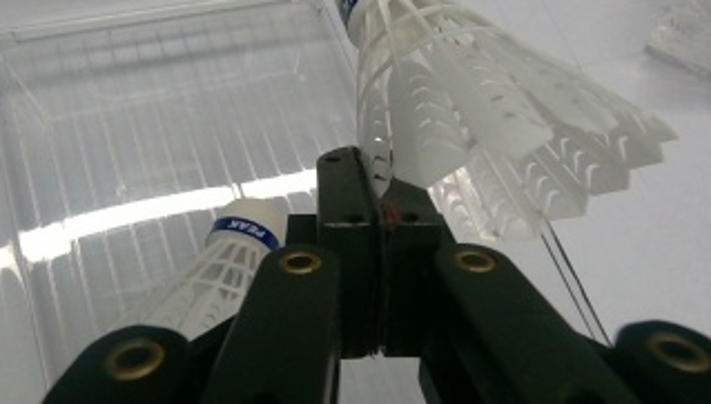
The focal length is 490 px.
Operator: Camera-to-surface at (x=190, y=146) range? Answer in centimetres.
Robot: about 20cm
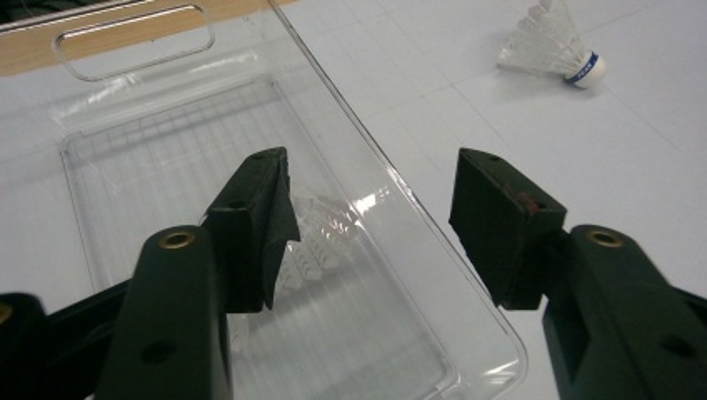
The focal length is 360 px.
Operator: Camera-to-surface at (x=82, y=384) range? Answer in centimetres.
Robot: about 6cm
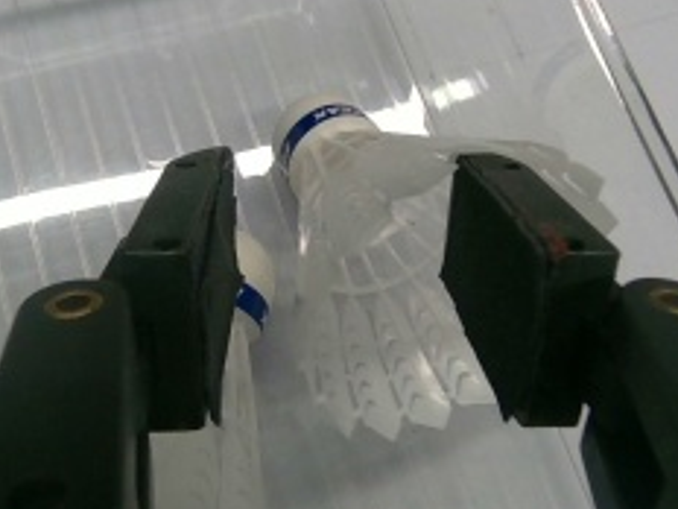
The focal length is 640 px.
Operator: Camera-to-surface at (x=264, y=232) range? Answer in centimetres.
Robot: about 17cm
